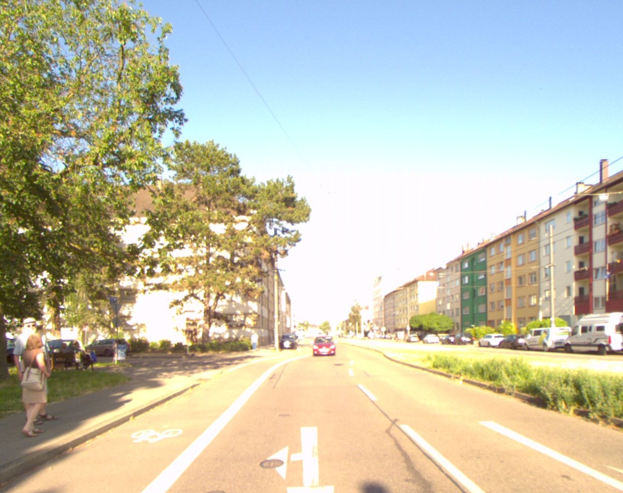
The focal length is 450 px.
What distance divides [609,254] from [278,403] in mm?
45202

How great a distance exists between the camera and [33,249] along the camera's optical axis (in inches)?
421

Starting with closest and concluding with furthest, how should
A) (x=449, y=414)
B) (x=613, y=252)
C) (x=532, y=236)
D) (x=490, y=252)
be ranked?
1. (x=449, y=414)
2. (x=613, y=252)
3. (x=532, y=236)
4. (x=490, y=252)

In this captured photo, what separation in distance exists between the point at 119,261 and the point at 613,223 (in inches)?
1820

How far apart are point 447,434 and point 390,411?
2.24 metres

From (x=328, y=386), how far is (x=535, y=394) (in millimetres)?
6043

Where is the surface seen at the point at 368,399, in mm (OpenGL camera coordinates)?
(1389, -3707, -10409)

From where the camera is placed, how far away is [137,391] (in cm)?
1216

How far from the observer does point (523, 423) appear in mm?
7295

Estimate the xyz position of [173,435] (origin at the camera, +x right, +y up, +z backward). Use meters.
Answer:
(-2.42, -3.26, -7.30)

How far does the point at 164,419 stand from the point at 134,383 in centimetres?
600

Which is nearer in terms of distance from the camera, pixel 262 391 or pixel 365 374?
pixel 262 391

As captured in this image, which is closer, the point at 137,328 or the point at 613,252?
the point at 613,252

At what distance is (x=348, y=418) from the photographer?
8.28 meters

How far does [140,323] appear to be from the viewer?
51625 millimetres

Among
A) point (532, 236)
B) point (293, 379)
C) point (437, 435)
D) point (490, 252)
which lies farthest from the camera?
point (490, 252)

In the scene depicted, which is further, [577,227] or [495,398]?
[577,227]

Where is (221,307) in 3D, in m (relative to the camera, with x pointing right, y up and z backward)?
(-10.49, -7.19, -51.66)

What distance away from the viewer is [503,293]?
219 ft

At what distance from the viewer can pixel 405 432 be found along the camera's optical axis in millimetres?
6903

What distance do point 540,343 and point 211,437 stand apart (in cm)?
3772

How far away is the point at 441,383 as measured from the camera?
519 inches

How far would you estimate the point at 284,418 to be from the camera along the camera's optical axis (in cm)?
847
